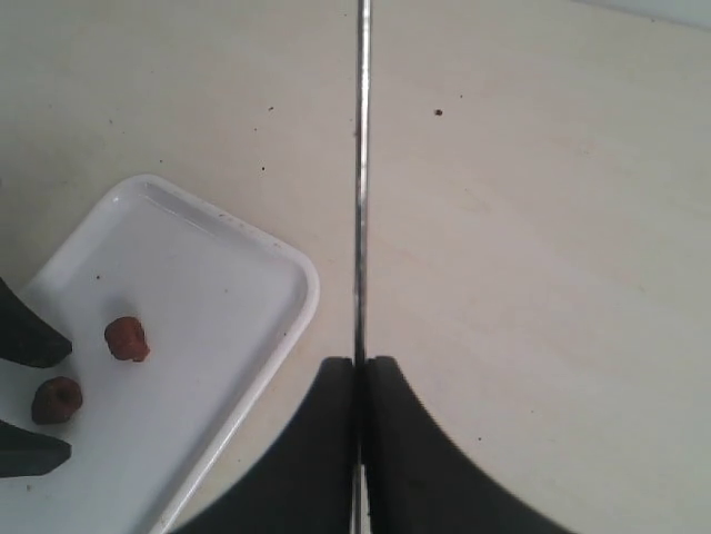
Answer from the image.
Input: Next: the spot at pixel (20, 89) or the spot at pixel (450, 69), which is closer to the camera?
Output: the spot at pixel (450, 69)
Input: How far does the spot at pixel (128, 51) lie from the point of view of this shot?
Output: 46.7 centimeters
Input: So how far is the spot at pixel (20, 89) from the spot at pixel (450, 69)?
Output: 38.9 centimeters
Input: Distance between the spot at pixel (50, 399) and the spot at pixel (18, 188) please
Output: 21.0 centimeters
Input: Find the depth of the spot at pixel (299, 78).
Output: 38.2 centimeters
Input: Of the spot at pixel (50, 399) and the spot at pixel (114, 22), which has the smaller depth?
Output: the spot at pixel (50, 399)
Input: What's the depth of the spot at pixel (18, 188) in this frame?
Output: 42.5 centimeters
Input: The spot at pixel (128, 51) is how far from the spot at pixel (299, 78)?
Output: 18.2 centimeters
